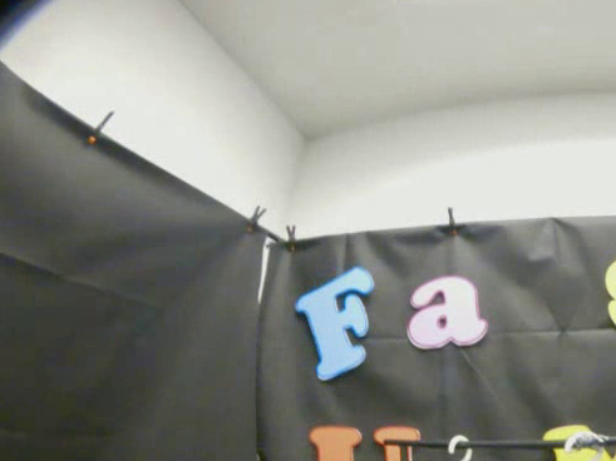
Measured from the camera, point (565, 355) is 2.5 feet away.
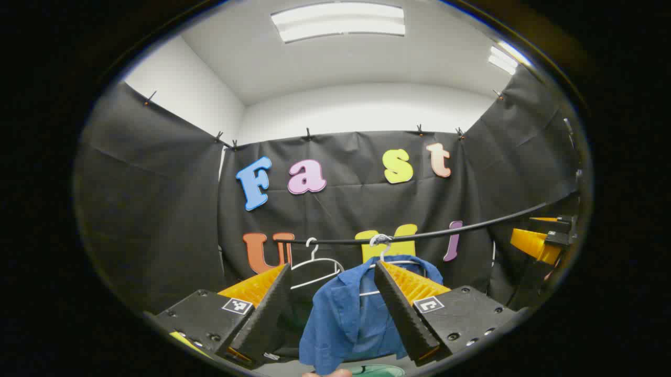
Measured from the camera, point (330, 95) is 6.1 feet away.
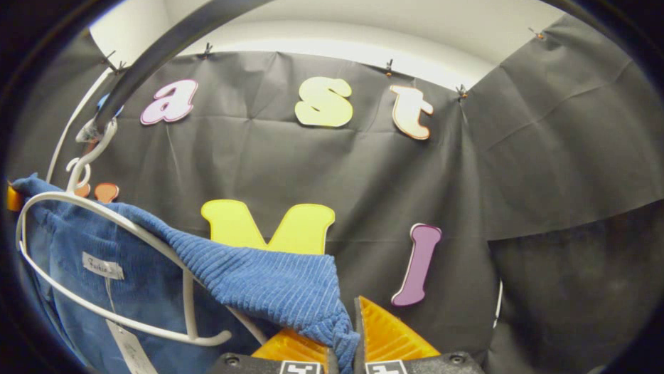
Measured from the camera, point (510, 197) is 2.0 feet away.
